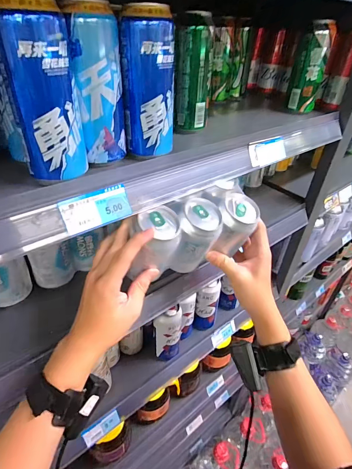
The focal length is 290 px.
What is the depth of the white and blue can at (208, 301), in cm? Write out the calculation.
Opposite edges: (210, 283), (203, 330)
Real size: about 12.5 cm
Size in the image = sqrt((210 - 203)^2 + (330 - 283)^2) = 48 px
Distance = focal length * real size / size in the image = 290 * 12.5 / 48 = 75.5 cm
